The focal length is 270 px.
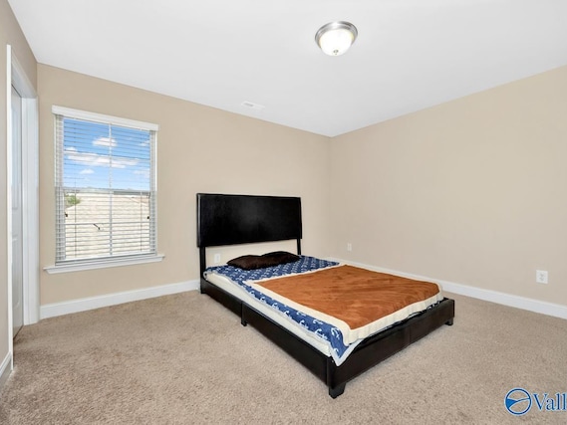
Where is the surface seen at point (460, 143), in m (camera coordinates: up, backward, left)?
(0.84, -3.27, -2.17)

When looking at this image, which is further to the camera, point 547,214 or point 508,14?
point 547,214

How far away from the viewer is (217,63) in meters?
2.58

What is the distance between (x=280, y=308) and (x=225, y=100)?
2.62 m

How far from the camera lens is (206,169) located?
3600 millimetres

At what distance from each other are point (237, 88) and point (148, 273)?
2359 millimetres

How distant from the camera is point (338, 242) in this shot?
4.91 metres

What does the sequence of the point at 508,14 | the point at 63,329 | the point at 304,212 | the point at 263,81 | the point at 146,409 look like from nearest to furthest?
the point at 146,409 < the point at 508,14 < the point at 63,329 < the point at 263,81 < the point at 304,212

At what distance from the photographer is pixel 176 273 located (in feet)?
11.1

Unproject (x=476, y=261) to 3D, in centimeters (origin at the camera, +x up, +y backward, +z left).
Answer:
(-57, -315, -228)

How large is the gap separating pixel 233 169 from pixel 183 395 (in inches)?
111

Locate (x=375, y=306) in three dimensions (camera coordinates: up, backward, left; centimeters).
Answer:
(-66, -192, -65)

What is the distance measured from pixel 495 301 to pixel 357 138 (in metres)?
2.94

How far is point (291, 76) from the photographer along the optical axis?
280cm

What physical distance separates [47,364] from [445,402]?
251 cm

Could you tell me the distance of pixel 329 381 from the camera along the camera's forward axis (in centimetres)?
153

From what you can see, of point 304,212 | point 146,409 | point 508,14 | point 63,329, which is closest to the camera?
point 146,409

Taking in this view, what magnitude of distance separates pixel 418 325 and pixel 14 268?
330 centimetres

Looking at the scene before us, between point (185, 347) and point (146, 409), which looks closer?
point (146, 409)

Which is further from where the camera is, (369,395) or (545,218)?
(545,218)

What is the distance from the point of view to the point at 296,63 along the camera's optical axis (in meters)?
2.55

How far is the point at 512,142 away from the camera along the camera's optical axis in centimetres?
285

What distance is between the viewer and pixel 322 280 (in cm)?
267
